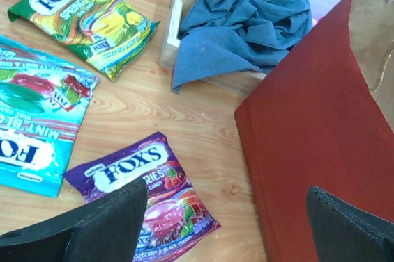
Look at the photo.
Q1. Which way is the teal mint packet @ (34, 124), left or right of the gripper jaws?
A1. left

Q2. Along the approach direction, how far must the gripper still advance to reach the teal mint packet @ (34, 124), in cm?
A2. 13.2 centimetres

